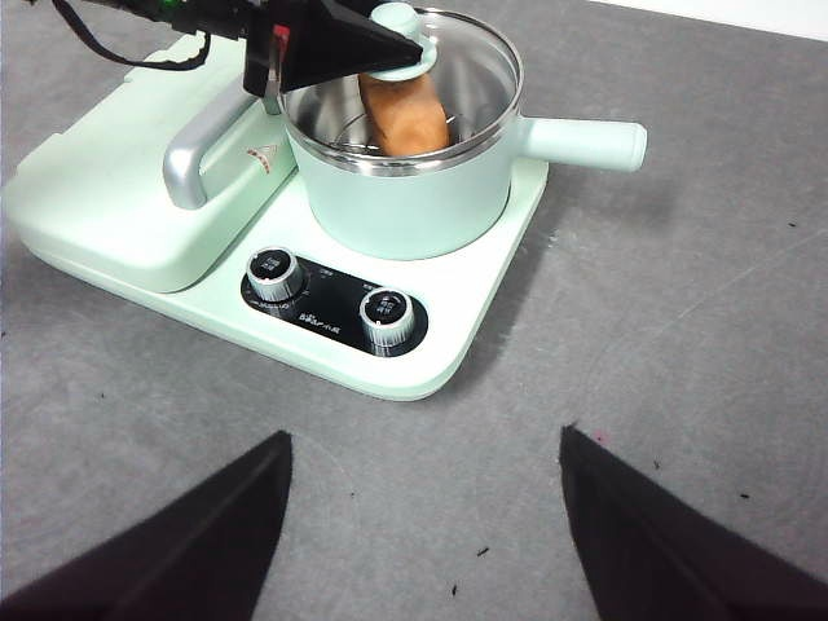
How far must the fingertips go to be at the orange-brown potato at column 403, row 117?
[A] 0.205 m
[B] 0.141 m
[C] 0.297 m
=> [C]
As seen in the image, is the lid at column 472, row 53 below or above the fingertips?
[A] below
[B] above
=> [B]
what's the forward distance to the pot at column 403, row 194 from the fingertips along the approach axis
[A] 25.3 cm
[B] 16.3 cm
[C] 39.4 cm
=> [A]
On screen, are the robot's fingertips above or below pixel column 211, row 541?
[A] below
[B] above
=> [B]
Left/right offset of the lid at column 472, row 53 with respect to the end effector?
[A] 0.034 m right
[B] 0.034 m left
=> [A]
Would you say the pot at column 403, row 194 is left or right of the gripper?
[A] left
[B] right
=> [A]
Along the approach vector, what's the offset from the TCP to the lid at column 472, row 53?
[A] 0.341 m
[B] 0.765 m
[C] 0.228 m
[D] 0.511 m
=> [A]
